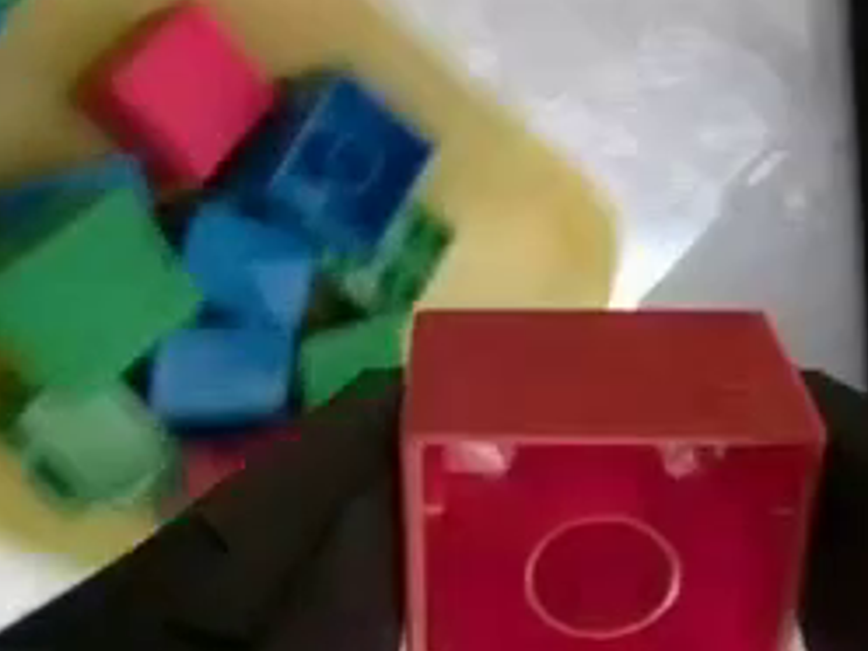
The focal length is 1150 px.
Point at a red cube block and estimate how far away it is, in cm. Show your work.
Position in the image: (603, 519)
Edges: (404, 521), (810, 521)
Size in the image = 810 − 404 = 406 px
True size ≈ 3.2 cm
Distance = focal length × true size / size in the image = 1150 × 3.2 / 406 = 9.1 cm
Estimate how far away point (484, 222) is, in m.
0.339
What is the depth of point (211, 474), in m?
0.251
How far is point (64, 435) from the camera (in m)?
0.233
